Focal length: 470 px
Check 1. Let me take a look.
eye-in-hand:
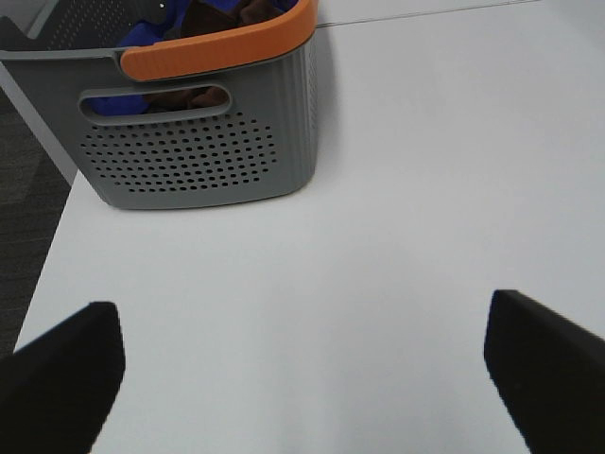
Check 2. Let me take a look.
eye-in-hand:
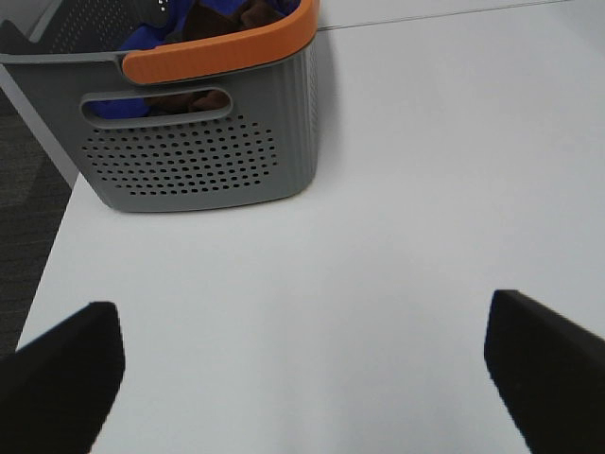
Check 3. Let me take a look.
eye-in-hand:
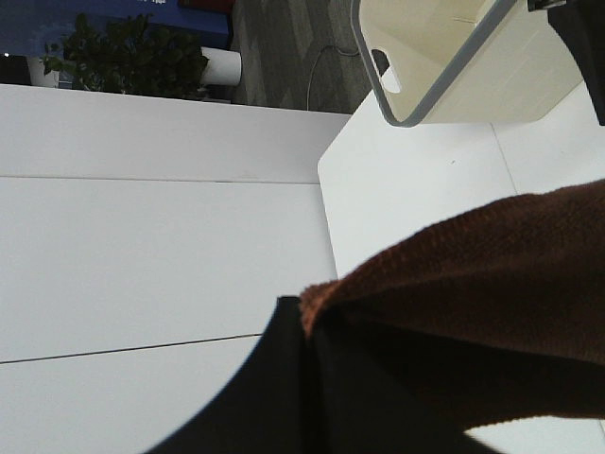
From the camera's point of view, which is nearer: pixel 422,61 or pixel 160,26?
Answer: Pixel 422,61
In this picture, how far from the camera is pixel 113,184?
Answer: Roughly 1.138 m
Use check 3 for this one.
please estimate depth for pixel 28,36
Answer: Roughly 3.971 m
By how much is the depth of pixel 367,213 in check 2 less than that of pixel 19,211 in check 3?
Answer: 0.564 m
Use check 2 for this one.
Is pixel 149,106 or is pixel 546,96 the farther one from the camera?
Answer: Pixel 546,96
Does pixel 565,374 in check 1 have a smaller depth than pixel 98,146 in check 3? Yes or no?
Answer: Yes
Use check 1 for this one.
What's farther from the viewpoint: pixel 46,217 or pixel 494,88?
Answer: Pixel 46,217
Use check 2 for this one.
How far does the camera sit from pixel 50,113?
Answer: Roughly 0.383 m
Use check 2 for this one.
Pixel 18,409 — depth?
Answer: Roughly 0.079 m
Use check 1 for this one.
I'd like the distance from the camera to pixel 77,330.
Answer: Roughly 0.099 m
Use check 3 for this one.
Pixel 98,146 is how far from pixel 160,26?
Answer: Roughly 3.463 m
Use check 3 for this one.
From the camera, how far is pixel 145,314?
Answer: Roughly 1.024 m
